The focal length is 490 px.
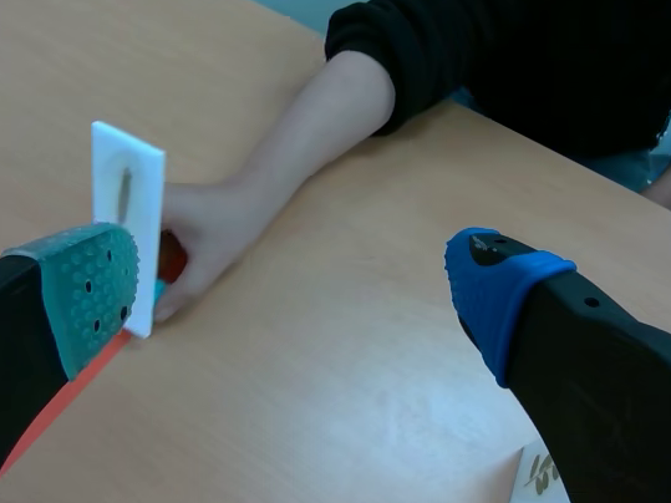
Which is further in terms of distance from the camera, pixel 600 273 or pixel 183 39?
pixel 183 39

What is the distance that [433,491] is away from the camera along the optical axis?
342 mm

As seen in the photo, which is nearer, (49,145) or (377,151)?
(49,145)

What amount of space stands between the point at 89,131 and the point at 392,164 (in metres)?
0.303

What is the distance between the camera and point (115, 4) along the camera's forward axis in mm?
582

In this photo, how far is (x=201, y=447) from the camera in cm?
32.8

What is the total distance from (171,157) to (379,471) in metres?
0.329

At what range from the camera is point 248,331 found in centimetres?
38.0

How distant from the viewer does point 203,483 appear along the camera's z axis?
31.6 centimetres

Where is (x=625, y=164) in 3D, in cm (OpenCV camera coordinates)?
(49.3, -14.7, 81.4)

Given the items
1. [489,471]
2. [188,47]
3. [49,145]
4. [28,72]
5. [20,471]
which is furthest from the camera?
[188,47]

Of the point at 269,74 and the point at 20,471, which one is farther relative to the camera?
the point at 269,74

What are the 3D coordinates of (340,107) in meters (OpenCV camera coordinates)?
(0.005, -0.131, 0.439)

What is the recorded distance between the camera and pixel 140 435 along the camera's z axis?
1.064 ft

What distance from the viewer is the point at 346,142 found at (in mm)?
457

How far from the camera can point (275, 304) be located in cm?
39.8

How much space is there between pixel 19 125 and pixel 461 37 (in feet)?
1.446

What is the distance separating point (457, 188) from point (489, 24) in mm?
180

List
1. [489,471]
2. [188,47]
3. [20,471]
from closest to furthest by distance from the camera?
1. [20,471]
2. [489,471]
3. [188,47]

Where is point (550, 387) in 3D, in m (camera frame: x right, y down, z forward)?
(0.039, 0.025, 0.088)

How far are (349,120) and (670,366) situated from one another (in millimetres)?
408

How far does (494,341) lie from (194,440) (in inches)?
11.01

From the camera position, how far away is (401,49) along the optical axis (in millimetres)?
454
